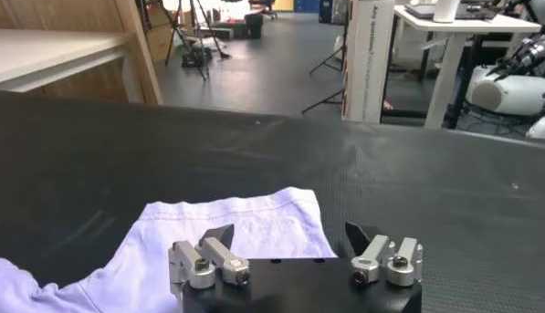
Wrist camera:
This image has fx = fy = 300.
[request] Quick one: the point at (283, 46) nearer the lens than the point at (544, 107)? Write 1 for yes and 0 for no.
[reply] 0
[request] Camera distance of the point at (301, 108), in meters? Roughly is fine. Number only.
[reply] 2.5
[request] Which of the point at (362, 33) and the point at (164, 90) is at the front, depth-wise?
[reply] point at (362, 33)
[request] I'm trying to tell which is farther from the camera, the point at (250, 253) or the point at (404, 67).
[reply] point at (404, 67)
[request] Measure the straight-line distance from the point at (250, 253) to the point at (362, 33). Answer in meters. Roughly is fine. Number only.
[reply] 0.9
